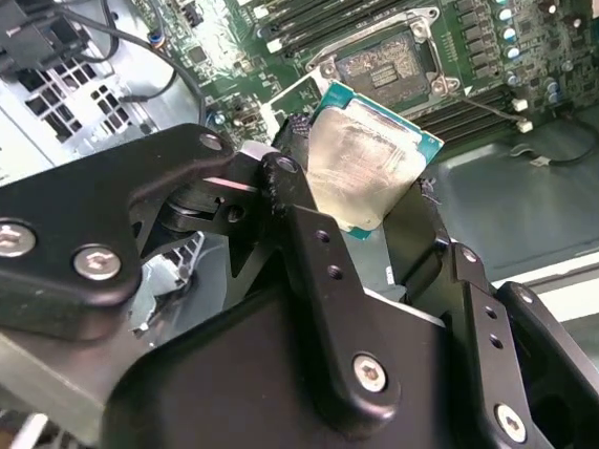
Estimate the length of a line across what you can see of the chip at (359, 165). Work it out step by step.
Physical size: about 4.0 cm
Edges: (308, 136), (404, 191)
Size in pixels = sqrt((404 - 308)^2 + (191 - 136)^2) = 111 px
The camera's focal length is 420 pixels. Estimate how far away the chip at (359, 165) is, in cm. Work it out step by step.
Depth = focal length * physical size / size in pixels = 420 * 4.0 / 111 = 15.1 cm
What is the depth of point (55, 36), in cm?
24.0
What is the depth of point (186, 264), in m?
0.350
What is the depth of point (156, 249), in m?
0.094
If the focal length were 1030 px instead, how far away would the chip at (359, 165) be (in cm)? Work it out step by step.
Depth = focal length * physical size / size in pixels = 1030 * 4.0 / 111 = 37.1 cm
